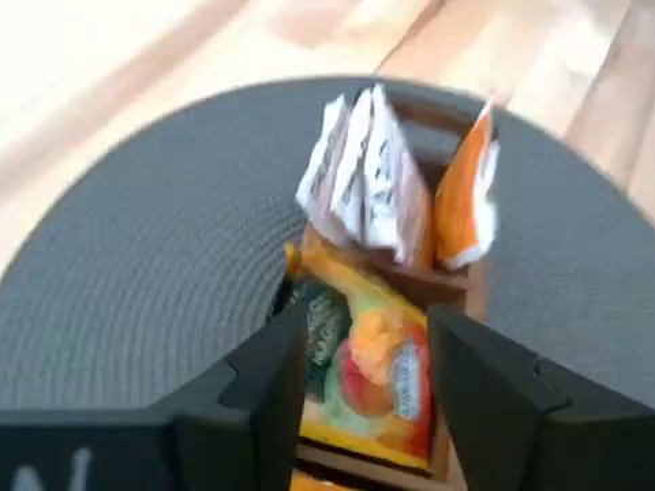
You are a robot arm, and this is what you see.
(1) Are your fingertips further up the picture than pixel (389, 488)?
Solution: Yes.
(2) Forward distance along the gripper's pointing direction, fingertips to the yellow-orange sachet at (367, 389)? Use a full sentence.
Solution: Looking down the gripper's axis, the fingertips are behind the yellow-orange sachet at (367, 389) by 1.4 inches.
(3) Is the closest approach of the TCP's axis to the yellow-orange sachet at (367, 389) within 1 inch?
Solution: no
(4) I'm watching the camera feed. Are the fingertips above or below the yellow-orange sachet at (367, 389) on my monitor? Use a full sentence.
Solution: In the image, the fingertips are above the yellow-orange sachet at (367, 389).
